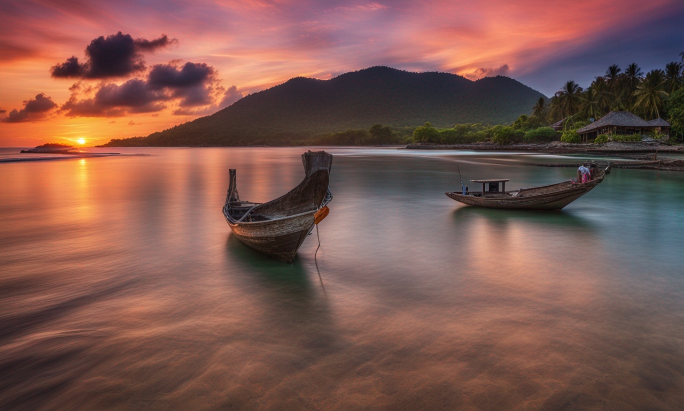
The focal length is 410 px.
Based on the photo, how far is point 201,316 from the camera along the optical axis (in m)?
7.08

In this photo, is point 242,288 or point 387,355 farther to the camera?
point 242,288

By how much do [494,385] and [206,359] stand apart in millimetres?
3694

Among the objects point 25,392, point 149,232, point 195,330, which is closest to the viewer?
point 25,392

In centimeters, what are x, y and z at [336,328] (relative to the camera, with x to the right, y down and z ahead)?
(-9, 193, 652)

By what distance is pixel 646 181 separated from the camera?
94.7 ft

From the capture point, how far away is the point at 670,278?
29.0 ft

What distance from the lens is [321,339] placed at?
6141 mm

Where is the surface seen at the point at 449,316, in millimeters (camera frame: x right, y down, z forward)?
(1794, 1848, 6941)

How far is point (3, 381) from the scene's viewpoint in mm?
5188

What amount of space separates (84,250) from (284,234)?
264 inches

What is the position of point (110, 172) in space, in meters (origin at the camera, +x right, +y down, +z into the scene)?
(-24.73, -3.57, 44.34)

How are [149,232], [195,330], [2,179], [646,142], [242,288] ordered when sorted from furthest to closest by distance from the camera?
[646,142]
[2,179]
[149,232]
[242,288]
[195,330]

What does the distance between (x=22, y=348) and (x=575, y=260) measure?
11.3 meters

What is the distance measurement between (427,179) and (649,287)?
25.4m

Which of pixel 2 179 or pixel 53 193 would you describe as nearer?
pixel 53 193

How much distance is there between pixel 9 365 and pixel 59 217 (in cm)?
1413

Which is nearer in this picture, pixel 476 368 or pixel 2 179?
pixel 476 368

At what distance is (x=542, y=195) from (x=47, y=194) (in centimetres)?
2735

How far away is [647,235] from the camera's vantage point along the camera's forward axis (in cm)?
1330

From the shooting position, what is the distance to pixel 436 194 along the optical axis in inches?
931

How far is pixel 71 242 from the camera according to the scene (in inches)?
505

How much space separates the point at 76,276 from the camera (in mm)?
9328
